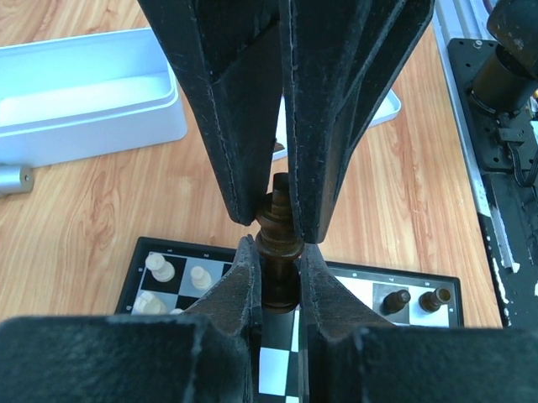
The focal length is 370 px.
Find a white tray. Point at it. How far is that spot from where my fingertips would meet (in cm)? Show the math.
Where the fingertips would meet: pixel (284, 247), depth ≈ 14.9 cm
White tray: pixel (72, 98), depth ≈ 39.4 cm
Forward = object depth - fingertip depth = 39.4 - 14.9 = 24.5 cm
Right of the fingertips ≈ -23.4 cm
Down from the fingertips ≈ -13.4 cm
Total distance = sqrt(forward^2 + right^2 + down^2) = sqrt(24.5^2 + (-23.4)^2 + (-13.4)^2) = 36.4 cm
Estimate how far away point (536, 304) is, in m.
0.329
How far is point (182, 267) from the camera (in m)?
0.306
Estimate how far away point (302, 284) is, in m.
0.097
